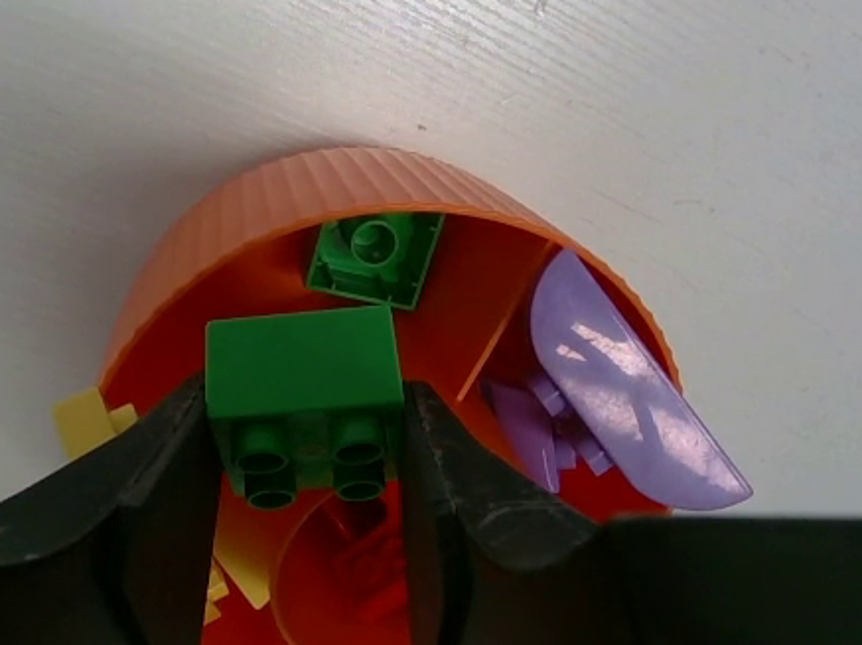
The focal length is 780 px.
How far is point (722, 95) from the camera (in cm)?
25.8
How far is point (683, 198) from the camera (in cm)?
27.1
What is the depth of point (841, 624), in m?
0.031
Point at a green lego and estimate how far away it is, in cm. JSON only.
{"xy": [304, 387], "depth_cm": 12.7}
